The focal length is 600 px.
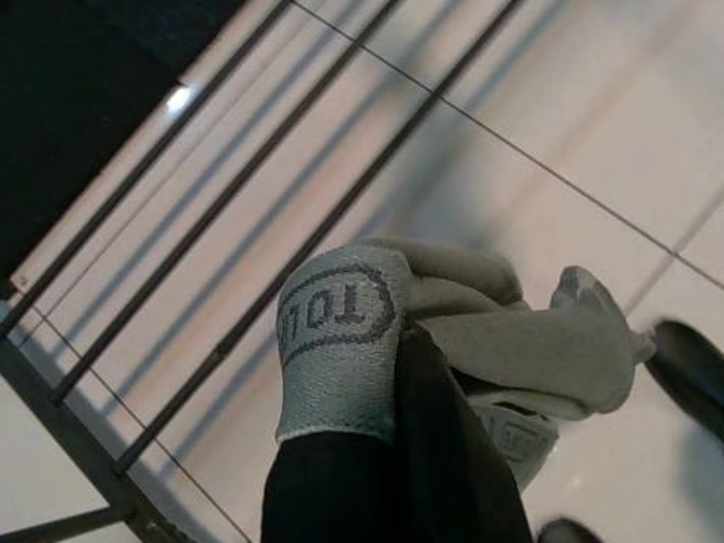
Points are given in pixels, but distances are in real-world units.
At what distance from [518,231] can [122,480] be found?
1.593ft

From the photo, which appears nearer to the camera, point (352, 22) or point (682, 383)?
point (682, 383)

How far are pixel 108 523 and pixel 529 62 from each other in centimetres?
66.2

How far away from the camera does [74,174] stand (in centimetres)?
76.1

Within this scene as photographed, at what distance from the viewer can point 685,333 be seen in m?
0.614

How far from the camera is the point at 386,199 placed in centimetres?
70.1

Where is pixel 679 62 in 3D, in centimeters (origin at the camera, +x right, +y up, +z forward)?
(35.5, 23.5, 68.2)

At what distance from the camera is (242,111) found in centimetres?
76.2

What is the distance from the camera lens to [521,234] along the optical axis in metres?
0.672

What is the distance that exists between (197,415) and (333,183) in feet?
1.034

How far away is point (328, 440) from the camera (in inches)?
3.03

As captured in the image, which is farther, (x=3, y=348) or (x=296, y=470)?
(x=3, y=348)

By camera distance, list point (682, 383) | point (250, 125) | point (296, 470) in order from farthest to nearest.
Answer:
point (250, 125)
point (682, 383)
point (296, 470)

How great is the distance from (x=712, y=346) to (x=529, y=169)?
25.9cm

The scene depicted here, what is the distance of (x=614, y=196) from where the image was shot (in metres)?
0.663

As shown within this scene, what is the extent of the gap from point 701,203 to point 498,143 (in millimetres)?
221

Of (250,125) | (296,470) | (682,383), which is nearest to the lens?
(296,470)

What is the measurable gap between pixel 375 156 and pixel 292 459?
0.654m

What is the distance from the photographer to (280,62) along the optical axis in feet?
2.522

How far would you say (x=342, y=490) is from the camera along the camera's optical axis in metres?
0.071

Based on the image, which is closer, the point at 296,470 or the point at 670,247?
the point at 296,470

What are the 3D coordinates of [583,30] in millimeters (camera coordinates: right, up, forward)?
(260, 284, 709)

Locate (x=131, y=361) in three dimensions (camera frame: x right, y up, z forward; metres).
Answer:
(-0.278, -0.108, 0.703)
